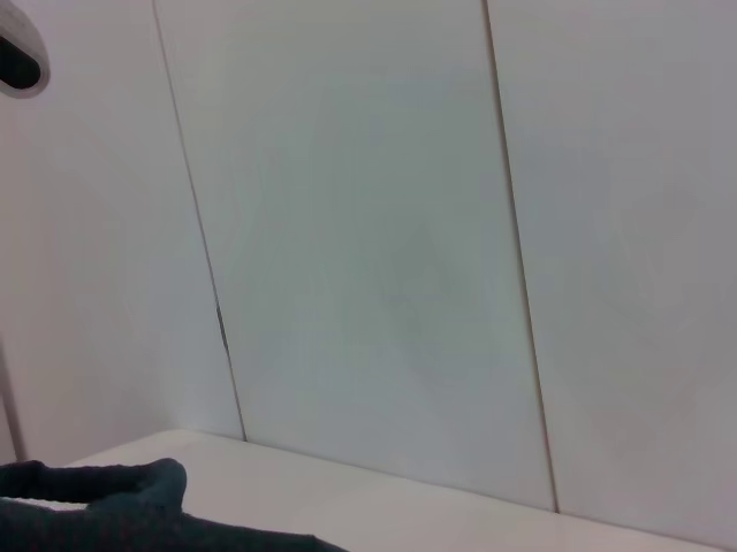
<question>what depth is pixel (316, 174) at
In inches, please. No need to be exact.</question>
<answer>Maybe 22in.</answer>
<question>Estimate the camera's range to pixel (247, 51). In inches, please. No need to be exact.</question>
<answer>About 23in.</answer>
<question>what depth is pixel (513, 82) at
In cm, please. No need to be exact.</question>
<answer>42cm or so.</answer>
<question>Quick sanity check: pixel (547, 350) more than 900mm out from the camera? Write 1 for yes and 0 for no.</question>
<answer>0</answer>
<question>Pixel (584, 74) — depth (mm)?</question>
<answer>Maybe 387mm.</answer>
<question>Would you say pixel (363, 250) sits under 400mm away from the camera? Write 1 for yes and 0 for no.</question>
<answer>0</answer>
